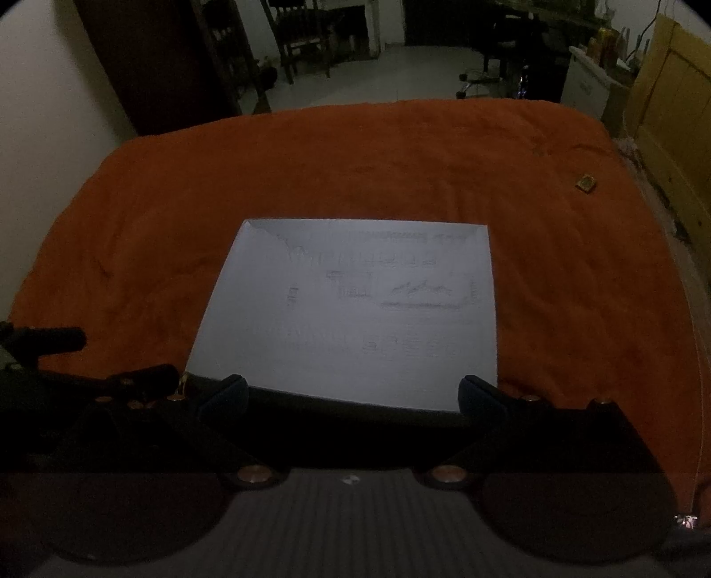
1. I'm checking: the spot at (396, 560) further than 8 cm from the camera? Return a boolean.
false
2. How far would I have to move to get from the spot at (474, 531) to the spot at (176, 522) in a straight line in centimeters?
5.0
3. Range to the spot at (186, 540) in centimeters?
3.8
